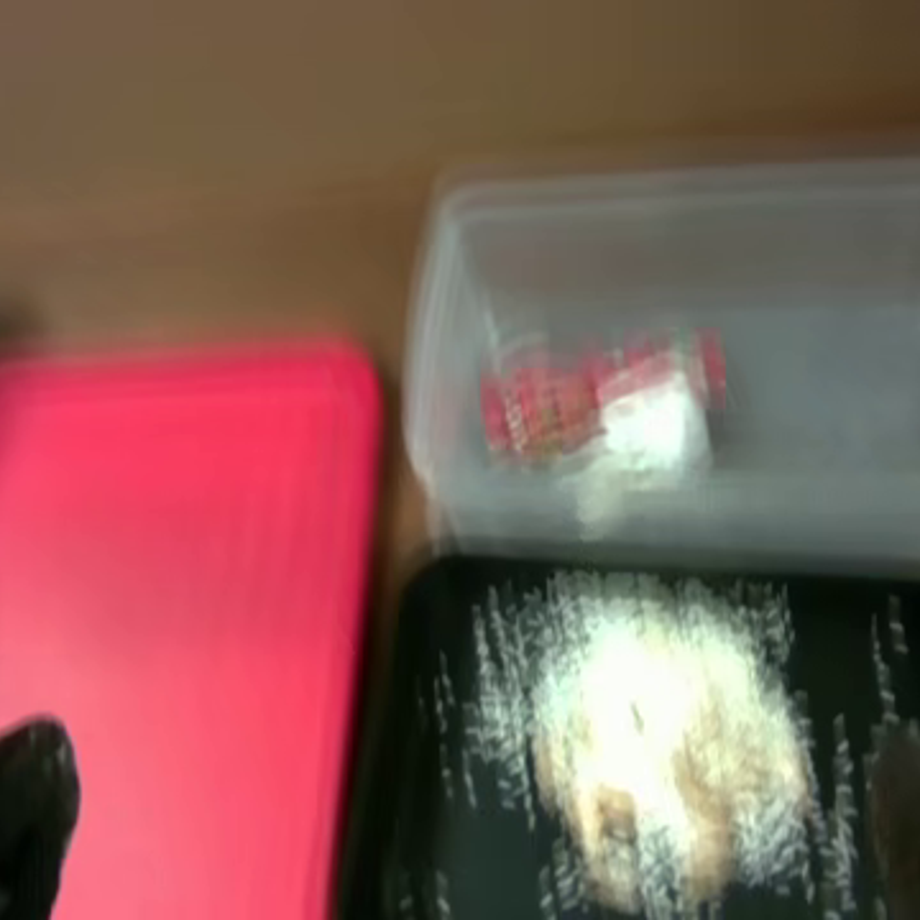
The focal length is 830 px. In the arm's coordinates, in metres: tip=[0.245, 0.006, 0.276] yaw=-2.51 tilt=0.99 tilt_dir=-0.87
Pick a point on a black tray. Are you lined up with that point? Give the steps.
Black tray: pixel (443, 857)
Going straight down, the gripper lands at: (554, 911)
Error right in the image: about -0.047 m
Error up in the image: about 0.021 m
Image right, in the arm's axes = (cos(yaw), sin(yaw)) = (cos(-2.51), sin(-2.51)) = (-0.807, -0.590)
Image up, in the arm's axes = (-sin(yaw), cos(yaw)) = (0.590, -0.807)
Move = error right * image right + error up * image up = -0.047 * (-0.807, -0.590) + 0.021 * (0.590, -0.807) = (0.050, 0.011) m
Goal = tip + move = (0.245, 0.006) + (0.050, 0.011) = (0.295, 0.017) m
Length of the move = sqrt(0.050^2 + 0.011^2) = 0.051 m
Lined up (within 0.02 m)? 0.051 >= 0.02, so no
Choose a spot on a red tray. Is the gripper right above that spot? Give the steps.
Red tray: pixel (108, 578)
Going straight down, the gripper lands at: (554, 911)
Error right in the image: about -0.238 m
Error up in the image: about 0.163 m
Image right, in the arm's axes = (cos(yaw), sin(yaw)) = (cos(-2.51), sin(-2.51)) = (-0.807, -0.590)
Image up, in the arm's axes = (-sin(yaw), cos(yaw)) = (0.590, -0.807)
Move = error right * image right + error up * image up = -0.238 * (-0.807, -0.590) + 0.163 * (0.590, -0.807) = (0.288, 0.009) m
Goal = tip + move = (0.245, 0.006) + (0.288, 0.009) = (0.533, 0.015) m
Length of the move = sqrt(0.288^2 + 0.009^2) = 0.288 m
Lined up (within 0.02 m)? 0.288 >= 0.02, so no
